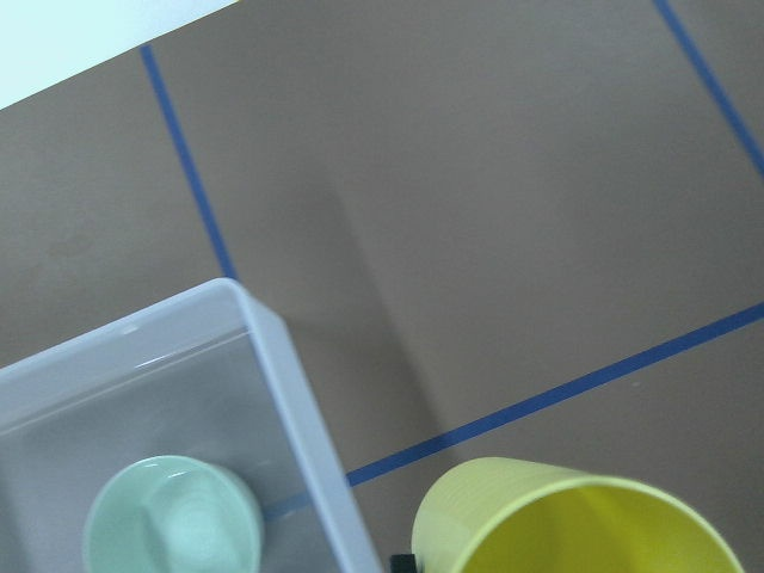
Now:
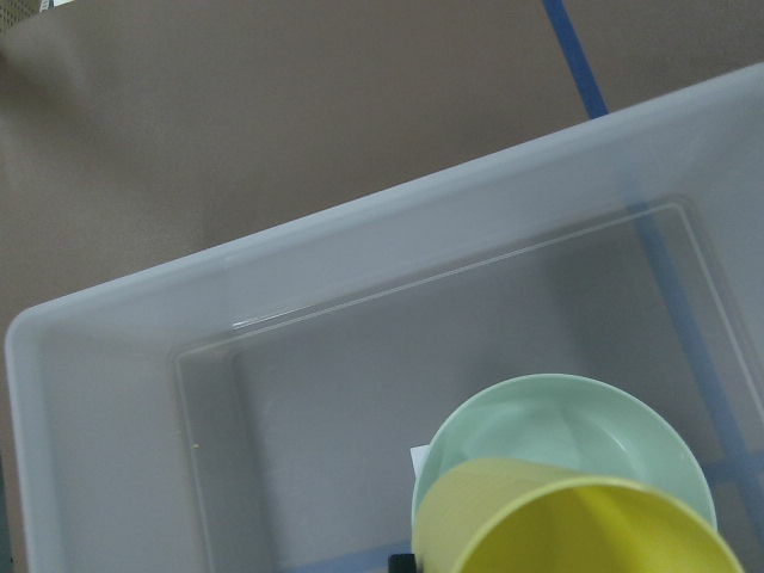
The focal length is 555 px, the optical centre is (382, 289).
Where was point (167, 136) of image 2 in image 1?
out of view
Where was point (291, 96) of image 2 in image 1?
[19, 253]
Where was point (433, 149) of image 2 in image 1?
[118, 290]
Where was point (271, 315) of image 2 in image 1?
[7, 421]
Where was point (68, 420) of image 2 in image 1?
out of view
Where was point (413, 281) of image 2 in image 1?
[104, 388]
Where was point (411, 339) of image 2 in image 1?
[105, 429]
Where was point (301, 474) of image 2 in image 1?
[34, 532]
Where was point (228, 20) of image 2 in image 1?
out of view
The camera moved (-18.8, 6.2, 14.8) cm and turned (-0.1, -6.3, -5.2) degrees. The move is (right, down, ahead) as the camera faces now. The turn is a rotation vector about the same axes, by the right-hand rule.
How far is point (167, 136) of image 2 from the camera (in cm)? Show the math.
Match in image 1: out of view, so can't triangulate
Depth by eye ≈ 35.0 cm
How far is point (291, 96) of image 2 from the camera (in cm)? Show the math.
Match in image 1: (19, 253)
Lens distortion: small
With the camera's turn undone = (19, 253) rotated by (0.1, 6.3, 5.2) degrees = (105, 226)
Disparity in x = 105 - 291 = -186 px
Pixels from centre = 105 - 382 = -277 px
Depth = (focal length · move right - pixels from centre · move ahead) / disparity = (555 · (-18.8) - (-277) · 14.8) / (-186) = (-10434 - (-4099.6)) / (-186) = -6334.4 / (-186) = 34.1 cm
